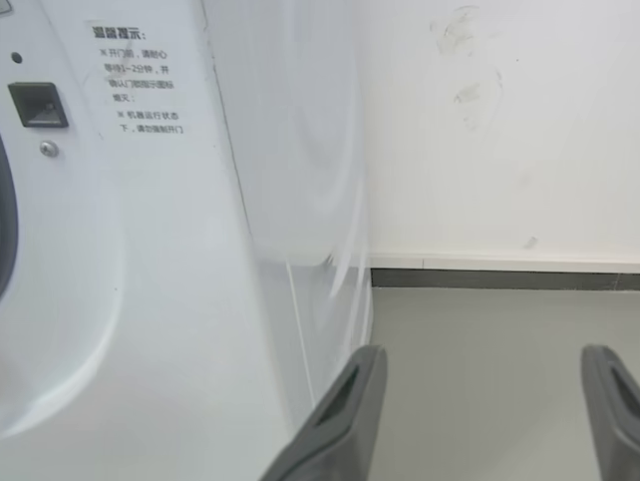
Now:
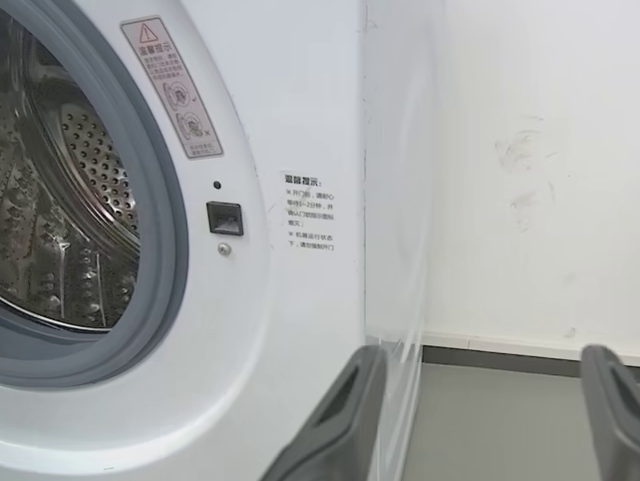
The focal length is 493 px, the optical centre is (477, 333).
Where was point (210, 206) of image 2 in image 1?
[15, 89]
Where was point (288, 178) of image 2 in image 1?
[98, 31]
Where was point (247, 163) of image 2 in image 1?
[43, 18]
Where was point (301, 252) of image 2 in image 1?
[141, 140]
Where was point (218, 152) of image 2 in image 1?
[6, 8]
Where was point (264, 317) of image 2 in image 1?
[117, 235]
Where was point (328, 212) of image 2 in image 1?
[164, 77]
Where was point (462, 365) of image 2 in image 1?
[418, 287]
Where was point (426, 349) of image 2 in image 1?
[375, 272]
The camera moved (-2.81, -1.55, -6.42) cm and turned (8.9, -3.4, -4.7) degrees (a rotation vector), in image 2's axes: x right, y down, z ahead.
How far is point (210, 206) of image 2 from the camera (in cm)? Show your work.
In image 1: (15, 89)
Lens distortion: too large to triangulate
Estimated depth ≈ 33.0 cm
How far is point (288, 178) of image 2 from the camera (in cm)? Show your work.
In image 1: (98, 31)
Lens distortion: too large to triangulate
Estimated depth ≈ 30.2 cm
